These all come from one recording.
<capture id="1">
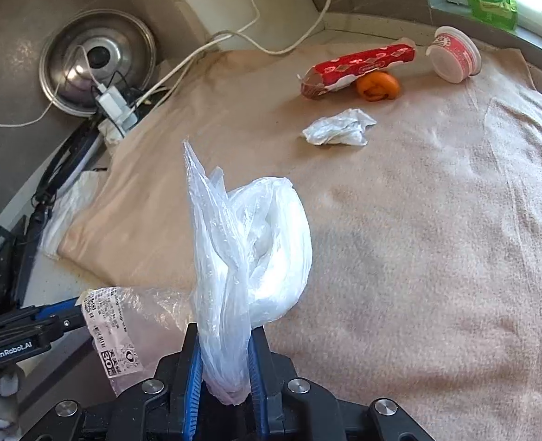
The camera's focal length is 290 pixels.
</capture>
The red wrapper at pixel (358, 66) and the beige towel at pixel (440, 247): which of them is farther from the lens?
The red wrapper.
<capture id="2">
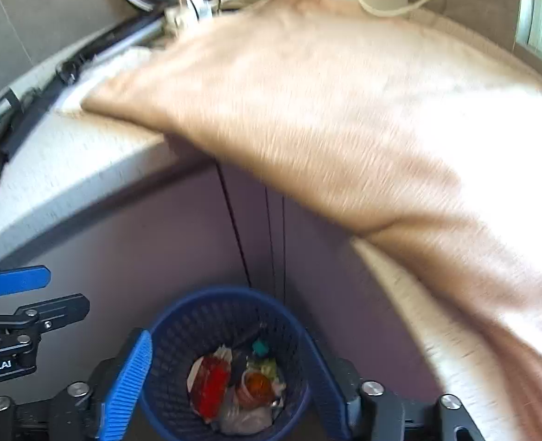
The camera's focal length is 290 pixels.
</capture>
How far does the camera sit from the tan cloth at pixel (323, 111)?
19.2 centimeters.
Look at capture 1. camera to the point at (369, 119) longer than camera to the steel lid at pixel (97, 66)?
No.
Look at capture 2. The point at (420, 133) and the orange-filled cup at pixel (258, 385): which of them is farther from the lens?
The orange-filled cup at pixel (258, 385).
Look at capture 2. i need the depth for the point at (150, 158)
22.6 centimeters.
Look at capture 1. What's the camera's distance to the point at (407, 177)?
21.3 centimeters.
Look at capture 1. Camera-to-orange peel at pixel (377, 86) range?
28.8 centimeters.
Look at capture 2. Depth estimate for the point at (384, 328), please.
14.6 centimeters.
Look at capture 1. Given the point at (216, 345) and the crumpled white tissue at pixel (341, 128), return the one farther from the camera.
The crumpled white tissue at pixel (341, 128).
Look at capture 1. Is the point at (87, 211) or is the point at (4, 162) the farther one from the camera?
The point at (4, 162).
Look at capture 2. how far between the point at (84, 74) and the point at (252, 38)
28.4 centimeters.
